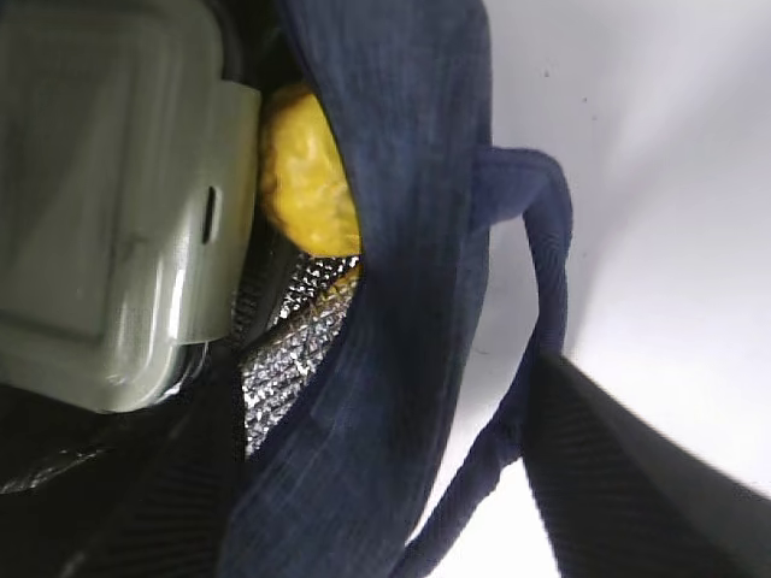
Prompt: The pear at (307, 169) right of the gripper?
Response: nope

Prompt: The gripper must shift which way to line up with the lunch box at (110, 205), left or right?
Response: Left, I think.

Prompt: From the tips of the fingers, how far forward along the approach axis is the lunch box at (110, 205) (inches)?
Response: I'd say 3.2 inches.

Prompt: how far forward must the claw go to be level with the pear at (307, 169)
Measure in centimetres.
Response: 10.4 centimetres.

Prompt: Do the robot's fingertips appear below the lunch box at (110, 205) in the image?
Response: Yep.

